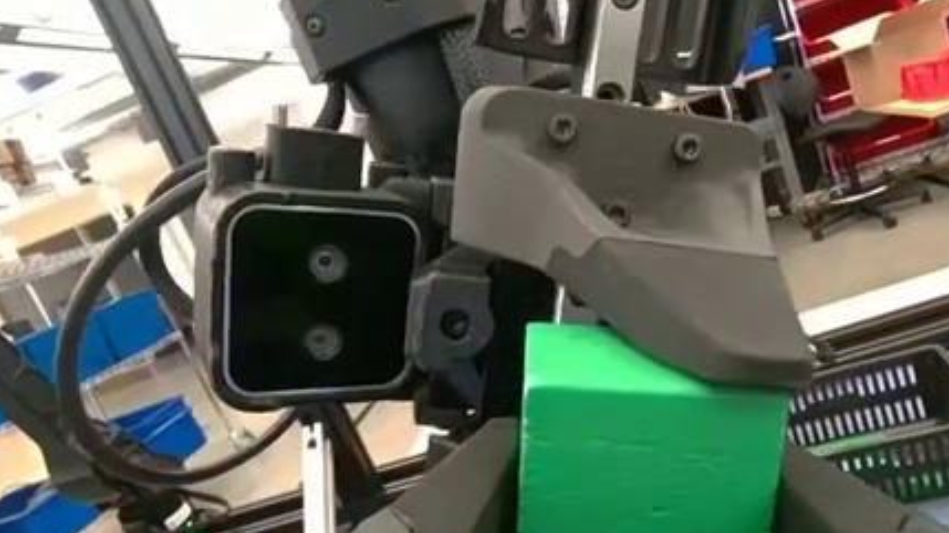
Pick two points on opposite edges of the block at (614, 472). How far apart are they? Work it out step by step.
True span ≈ 3.0 cm
Edge pixels: (518, 466), (777, 484)
Apparent span = √((777 − 518)² + (484 − 466)²) = 260 px
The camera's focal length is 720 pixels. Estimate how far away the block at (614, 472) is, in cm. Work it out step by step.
Distance from the camera = focal length × true span ÷ apparent span = 720 × 3.0 ÷ 260 = 8.3 cm
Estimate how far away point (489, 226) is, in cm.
12.4
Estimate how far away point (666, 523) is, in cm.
8.2
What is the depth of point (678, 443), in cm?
8.0
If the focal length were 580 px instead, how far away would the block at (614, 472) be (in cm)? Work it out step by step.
Distance from the camera = focal length × true span ÷ apparent span = 580 × 3.0 ÷ 260 = 6.7 cm
